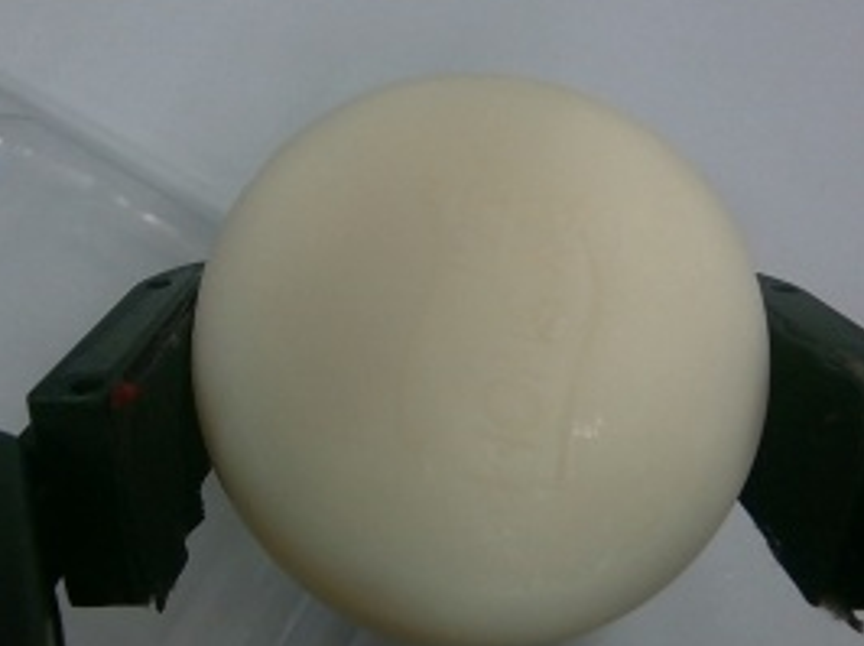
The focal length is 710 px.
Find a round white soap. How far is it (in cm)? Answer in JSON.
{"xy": [485, 352], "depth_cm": 6.9}
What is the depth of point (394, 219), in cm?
7.3
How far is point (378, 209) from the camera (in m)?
0.074
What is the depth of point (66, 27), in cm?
17.2
